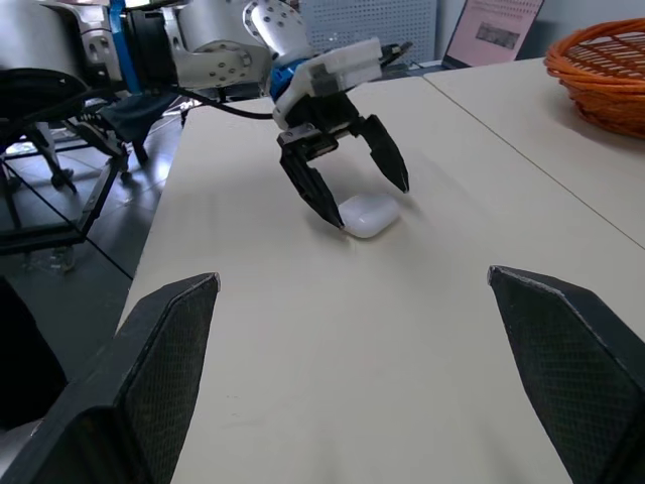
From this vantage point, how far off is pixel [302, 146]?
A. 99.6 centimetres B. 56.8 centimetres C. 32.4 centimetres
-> C
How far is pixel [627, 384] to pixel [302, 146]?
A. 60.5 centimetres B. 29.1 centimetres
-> B
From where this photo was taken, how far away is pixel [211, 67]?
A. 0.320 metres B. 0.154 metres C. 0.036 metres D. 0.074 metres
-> A
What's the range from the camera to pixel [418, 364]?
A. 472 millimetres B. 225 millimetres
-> B
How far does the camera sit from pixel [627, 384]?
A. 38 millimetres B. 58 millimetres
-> B
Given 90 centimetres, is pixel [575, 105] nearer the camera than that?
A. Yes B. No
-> A
